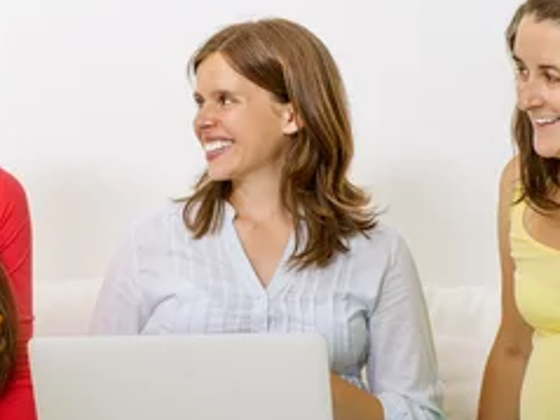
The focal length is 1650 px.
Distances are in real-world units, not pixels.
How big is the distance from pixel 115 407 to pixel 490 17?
1577 mm

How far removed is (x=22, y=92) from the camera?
3334mm

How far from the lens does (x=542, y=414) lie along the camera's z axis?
8.33 feet

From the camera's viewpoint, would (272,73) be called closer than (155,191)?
Yes

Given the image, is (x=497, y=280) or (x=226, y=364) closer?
(x=226, y=364)

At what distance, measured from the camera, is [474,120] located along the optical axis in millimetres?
3303

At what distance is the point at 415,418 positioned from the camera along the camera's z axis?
250cm

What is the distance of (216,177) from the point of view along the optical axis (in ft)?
8.71

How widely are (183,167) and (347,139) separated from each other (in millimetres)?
713

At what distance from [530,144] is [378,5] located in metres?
0.77

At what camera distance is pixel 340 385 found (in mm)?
2397

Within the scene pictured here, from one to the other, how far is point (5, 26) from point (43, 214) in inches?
15.5

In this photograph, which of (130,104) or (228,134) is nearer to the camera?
(228,134)

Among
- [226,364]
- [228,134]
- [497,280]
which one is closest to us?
[226,364]

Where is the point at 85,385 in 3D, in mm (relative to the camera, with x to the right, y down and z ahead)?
(-237, 214, 1996)

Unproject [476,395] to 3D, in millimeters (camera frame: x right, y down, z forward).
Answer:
(343, 324, 2910)

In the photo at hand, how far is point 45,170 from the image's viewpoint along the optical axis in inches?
130

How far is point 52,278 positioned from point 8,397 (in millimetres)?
741

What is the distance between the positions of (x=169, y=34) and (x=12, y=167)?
0.42 metres

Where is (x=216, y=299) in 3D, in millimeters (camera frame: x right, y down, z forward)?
(-98, 139, 2566)

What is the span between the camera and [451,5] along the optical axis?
10.9 ft

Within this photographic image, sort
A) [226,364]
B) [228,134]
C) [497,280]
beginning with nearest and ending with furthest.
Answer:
1. [226,364]
2. [228,134]
3. [497,280]

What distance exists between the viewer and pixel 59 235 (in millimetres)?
3297
